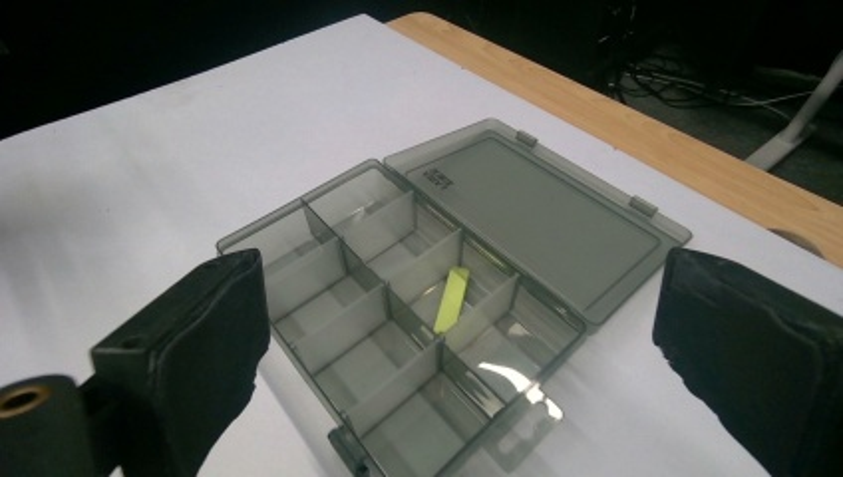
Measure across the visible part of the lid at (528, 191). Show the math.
Physical size ≈ 19.6 cm
Endpoints: (453, 133), (643, 281)
Size in the image = √((643 − 453)² + (281 − 133)²) = 241 px
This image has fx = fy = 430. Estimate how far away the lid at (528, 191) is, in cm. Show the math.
Depth = focal length × physical size / size in the image = 430 × 19.6 / 241 = 35.0 cm
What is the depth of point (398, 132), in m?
0.420
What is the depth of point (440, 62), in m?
0.503
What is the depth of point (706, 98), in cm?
157.8
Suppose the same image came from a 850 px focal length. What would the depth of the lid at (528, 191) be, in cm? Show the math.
Depth = focal length × physical size / size in the image = 850 × 19.6 / 241 = 69.1 cm
